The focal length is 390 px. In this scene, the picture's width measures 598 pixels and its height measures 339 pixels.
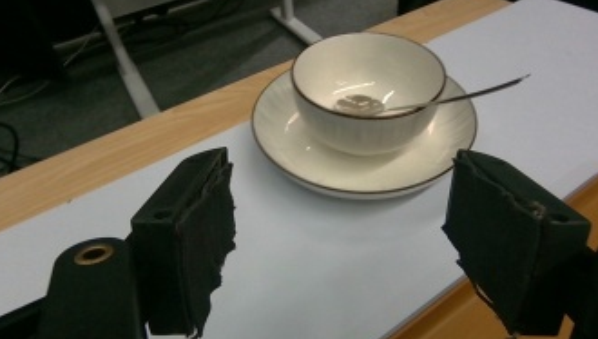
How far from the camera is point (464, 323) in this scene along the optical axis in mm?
226

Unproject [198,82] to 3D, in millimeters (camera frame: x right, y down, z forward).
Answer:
(-406, -352, 1592)

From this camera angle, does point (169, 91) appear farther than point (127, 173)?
Yes

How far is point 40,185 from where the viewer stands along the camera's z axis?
1.208 feet

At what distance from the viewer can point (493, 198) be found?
0.272 ft

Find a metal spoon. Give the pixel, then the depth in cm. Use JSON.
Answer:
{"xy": [361, 106], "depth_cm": 32.9}

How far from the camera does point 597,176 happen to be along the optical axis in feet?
0.973

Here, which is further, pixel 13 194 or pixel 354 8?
pixel 354 8

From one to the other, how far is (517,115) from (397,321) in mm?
230

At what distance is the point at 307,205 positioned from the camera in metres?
0.301

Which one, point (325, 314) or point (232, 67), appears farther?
point (232, 67)

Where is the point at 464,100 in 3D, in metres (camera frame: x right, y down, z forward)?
(0.138, -0.057, 0.324)

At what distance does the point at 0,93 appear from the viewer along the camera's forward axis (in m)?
1.656

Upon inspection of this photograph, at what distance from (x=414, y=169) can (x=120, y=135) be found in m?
0.298

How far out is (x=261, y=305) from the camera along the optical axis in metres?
0.249

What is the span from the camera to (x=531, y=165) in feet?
1.016

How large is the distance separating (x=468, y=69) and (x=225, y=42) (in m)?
1.560

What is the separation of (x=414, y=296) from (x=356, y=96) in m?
0.170
